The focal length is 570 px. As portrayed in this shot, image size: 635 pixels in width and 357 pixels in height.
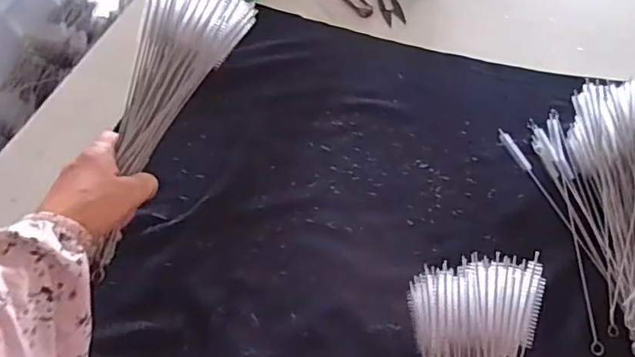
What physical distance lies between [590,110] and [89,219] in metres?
0.46

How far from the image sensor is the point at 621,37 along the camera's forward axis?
2.249ft

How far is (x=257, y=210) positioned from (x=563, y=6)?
0.49 metres

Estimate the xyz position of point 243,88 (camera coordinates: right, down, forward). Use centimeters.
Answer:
(-8.2, -10.5, 67.1)

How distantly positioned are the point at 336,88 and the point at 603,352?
38.4 cm

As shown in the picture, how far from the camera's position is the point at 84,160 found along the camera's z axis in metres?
0.49

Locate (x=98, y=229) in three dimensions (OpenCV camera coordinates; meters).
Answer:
(-0.159, 0.035, 0.465)

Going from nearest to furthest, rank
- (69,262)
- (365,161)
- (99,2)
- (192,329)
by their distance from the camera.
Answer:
(69,262)
(192,329)
(365,161)
(99,2)

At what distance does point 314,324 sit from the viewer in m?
0.53

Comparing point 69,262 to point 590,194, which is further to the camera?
point 590,194

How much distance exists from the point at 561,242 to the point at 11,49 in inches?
40.73

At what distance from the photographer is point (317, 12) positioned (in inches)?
28.80

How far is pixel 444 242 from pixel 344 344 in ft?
0.44

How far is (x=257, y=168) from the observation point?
24.20 inches

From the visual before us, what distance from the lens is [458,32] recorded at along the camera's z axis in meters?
0.71

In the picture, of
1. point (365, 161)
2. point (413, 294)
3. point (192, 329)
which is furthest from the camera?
point (365, 161)

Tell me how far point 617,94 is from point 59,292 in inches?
20.39

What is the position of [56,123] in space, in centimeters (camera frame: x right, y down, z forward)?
(-26.6, -6.2, 64.3)

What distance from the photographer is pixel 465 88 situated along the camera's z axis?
633mm

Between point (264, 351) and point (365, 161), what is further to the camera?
point (365, 161)

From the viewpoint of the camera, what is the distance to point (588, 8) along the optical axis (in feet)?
2.37

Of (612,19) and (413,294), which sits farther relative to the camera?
(612,19)

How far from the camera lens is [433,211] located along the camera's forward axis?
1.879 feet
